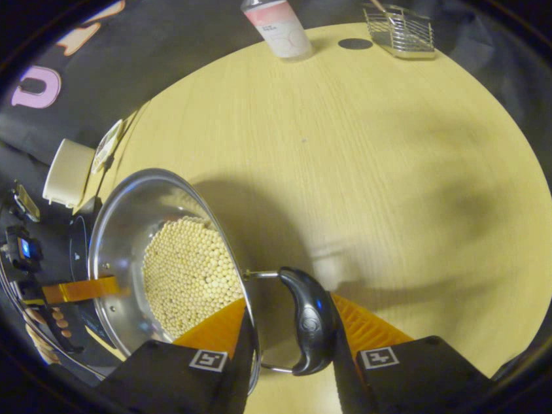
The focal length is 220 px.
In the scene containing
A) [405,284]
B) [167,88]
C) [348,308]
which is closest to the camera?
[348,308]

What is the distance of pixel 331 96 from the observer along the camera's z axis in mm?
211

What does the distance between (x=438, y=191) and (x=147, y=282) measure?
0.368 metres

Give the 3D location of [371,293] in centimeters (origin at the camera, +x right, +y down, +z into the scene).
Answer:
(7.7, 8.0, 14.6)

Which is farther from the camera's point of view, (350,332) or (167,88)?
(167,88)

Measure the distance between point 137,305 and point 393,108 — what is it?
1.440 feet

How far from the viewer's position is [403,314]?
0.128 m

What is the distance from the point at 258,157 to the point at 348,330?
20.0 cm

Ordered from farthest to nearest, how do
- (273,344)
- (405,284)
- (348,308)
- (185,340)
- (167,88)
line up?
(167,88) > (273,344) > (405,284) > (348,308) > (185,340)

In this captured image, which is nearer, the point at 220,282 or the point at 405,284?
the point at 405,284

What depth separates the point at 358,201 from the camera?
171mm

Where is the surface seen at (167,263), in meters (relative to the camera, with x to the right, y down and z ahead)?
(-0.139, 0.080, 0.234)

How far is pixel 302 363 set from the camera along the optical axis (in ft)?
0.290

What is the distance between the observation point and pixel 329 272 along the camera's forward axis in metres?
0.164

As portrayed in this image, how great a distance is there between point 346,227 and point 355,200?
0.091ft

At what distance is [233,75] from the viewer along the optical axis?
306 mm

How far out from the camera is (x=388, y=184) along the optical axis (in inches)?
6.44

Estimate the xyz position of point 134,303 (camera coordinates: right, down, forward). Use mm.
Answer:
(-214, 158, 230)

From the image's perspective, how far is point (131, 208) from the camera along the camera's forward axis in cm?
22.5

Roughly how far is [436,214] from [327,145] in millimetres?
126

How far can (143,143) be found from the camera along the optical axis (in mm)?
361

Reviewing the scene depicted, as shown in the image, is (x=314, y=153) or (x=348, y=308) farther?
(x=314, y=153)

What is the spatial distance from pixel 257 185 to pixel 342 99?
148 mm
